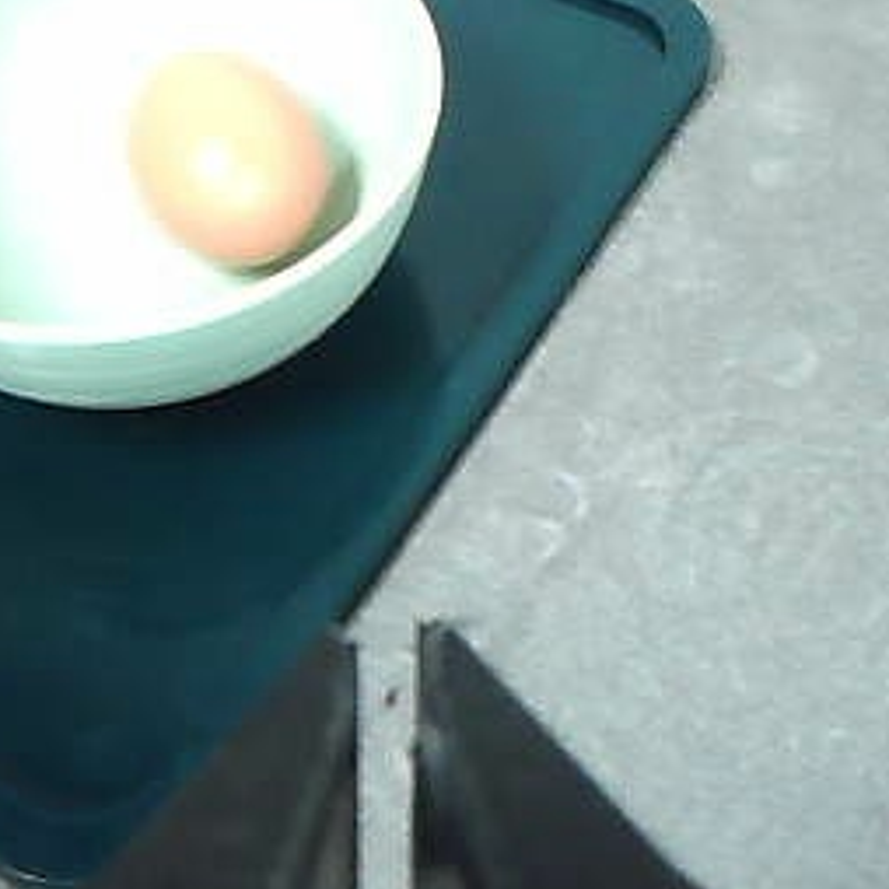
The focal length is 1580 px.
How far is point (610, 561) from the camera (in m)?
0.321
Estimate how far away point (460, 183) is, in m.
0.382
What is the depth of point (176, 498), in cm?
32.9
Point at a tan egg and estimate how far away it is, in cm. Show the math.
Position in the image: (236, 162)
Opposite edges: (165, 228), (299, 94)
Span in pixels = √((299 - 165)² + (228 - 94)²) = 190 px
Actual span ≈ 4.2 cm
Distance = focal length · actual span / span in pixels = 1580 · 4.2 / 190 = 34.9 cm
